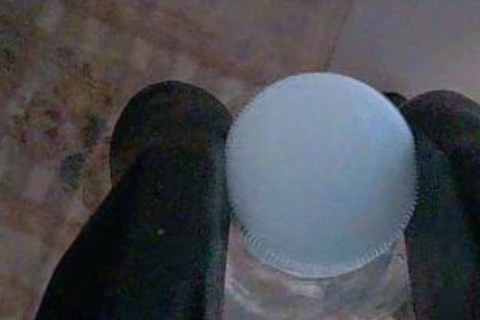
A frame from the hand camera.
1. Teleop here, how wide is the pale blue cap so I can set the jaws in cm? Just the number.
2.6
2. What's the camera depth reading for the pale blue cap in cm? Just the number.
8.7
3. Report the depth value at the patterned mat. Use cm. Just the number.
70.3
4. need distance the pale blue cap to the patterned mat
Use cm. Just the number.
64.4
